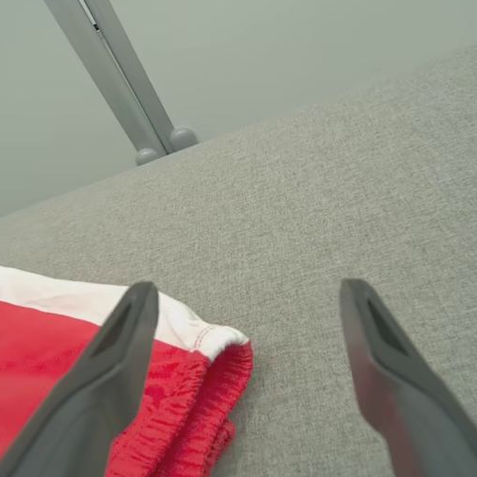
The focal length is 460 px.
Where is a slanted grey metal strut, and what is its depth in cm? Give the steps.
Location: (102, 46)
Edge pixels: (73, 47), (118, 20)
Span in the image = √((118 − 73)² + (47 − 20)²) = 52 px
Physical span ≈ 6.9 cm
Depth = focal length × physical span ÷ span in the image = 460 × 6.9 ÷ 52 = 61.0 cm
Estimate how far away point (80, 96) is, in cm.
63.3
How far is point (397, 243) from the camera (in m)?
0.213
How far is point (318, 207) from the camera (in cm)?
25.0
